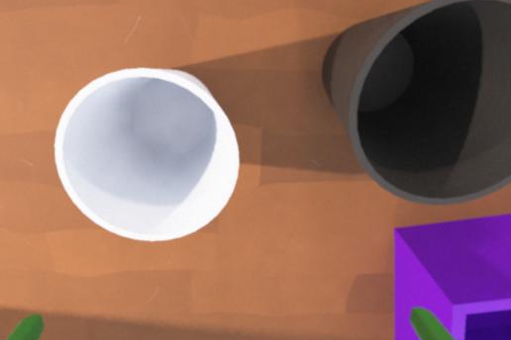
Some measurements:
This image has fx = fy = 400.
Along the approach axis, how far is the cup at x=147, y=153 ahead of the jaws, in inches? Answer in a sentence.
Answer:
The remaining forward travel before the fingers are even with the cup at x=147, y=153 is 6.9in.
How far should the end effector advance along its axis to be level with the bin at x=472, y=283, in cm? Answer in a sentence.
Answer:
The gripper's remaining advance to be level with the bin at x=472, y=283 is 12.1cm.
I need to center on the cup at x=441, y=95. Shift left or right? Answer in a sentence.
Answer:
Measured against the claw, the cup at x=441, y=95 lies right.
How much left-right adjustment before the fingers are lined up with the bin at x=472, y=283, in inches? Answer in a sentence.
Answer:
In the left-right direction, the bin at x=472, y=283 is displaced from the claw by 5.5in right.
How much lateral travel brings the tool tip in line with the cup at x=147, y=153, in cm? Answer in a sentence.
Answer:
The TCP must translate sideways to align with the cup at x=147, y=153, by 4.7cm left.
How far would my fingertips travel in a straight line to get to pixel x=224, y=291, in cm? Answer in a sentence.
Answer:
Measured from the fingertips, pixel x=224, y=291 is 23.5cm away.
